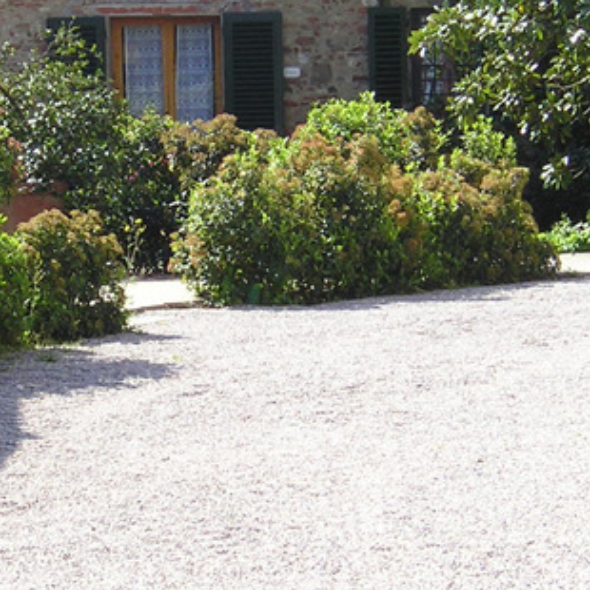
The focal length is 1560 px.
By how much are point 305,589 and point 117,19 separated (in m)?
13.3

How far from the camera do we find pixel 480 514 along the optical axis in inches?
205

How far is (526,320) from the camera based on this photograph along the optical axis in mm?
9313

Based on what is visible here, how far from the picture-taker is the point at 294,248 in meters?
10.4

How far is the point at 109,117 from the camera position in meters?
13.8

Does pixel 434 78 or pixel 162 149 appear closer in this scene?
pixel 162 149

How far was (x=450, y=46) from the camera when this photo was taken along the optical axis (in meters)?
15.6

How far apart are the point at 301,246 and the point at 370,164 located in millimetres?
961

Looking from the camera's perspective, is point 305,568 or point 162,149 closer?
point 305,568

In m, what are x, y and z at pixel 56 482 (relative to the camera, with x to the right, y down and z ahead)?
(-0.86, 0.68, 5.69)

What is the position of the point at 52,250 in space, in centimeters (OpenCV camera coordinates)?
(-141, -26, 905)

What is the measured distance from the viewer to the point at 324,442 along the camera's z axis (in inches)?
247

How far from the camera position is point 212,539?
16.2ft

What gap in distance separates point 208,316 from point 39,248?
125 centimetres

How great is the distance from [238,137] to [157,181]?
80cm

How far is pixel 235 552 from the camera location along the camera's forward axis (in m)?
4.80

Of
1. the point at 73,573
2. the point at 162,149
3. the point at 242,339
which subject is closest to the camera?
the point at 73,573

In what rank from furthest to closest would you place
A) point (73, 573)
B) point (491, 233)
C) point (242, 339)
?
point (491, 233) > point (242, 339) > point (73, 573)

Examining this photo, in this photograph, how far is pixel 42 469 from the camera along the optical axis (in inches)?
232

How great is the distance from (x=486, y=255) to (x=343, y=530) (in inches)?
261

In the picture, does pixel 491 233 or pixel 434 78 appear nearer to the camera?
pixel 491 233

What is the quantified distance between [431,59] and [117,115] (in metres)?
4.05

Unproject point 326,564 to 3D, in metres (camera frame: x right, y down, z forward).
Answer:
(0.09, 0.79, 4.67)
